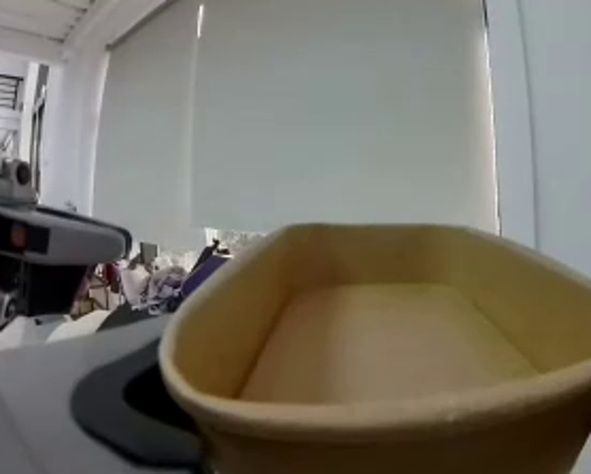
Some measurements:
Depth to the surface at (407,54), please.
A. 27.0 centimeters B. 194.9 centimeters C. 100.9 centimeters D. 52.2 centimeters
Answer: C. 100.9 centimeters
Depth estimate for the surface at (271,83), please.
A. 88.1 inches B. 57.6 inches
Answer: B. 57.6 inches
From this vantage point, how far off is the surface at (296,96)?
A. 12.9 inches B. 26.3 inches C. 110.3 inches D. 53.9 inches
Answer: D. 53.9 inches
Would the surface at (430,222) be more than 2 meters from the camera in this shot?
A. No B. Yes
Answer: A. No
